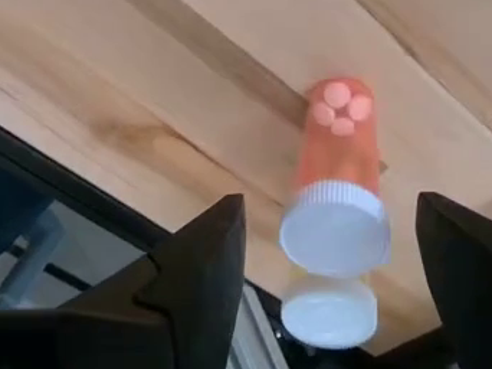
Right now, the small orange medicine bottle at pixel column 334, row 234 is 0.6 centimeters from the gripper tips.
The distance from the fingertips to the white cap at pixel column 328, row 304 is 2.8 centimeters.
